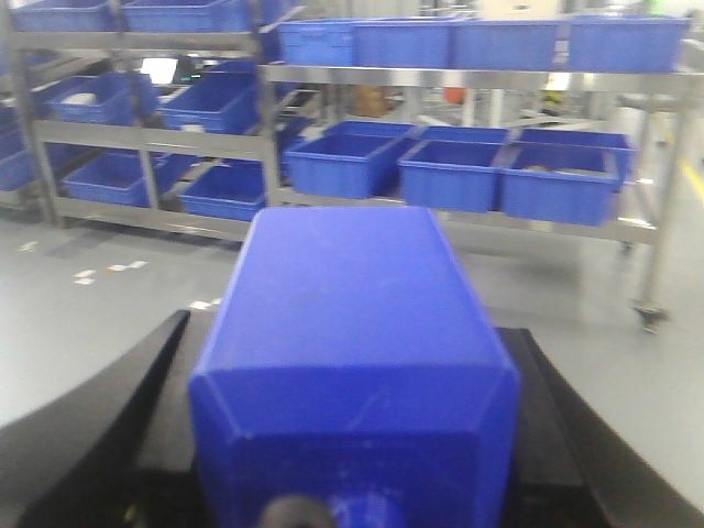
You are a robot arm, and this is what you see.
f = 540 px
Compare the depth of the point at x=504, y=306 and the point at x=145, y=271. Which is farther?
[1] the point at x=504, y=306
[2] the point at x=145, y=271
[2]
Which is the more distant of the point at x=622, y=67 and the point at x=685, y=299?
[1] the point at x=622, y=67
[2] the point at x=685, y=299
[2]
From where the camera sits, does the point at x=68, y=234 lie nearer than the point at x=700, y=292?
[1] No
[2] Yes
[1]
